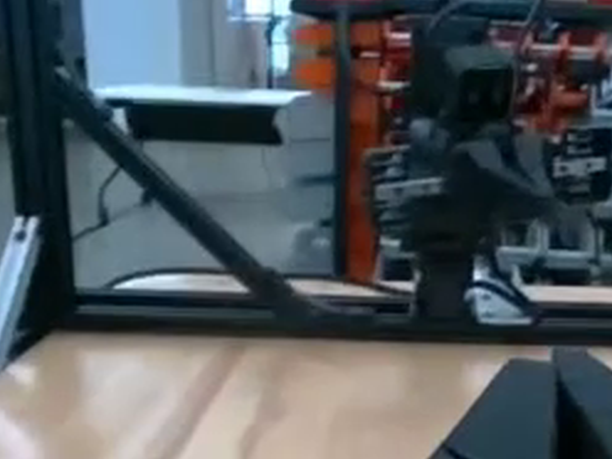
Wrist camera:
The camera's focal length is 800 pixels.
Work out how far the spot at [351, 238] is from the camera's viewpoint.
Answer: Close to 2.76 meters.
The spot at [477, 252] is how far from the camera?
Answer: Roughly 0.73 meters from the viewpoint.
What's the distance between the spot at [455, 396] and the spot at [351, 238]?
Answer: 2.14 meters or so.
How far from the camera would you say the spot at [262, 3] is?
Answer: The depth is 4.91 meters.
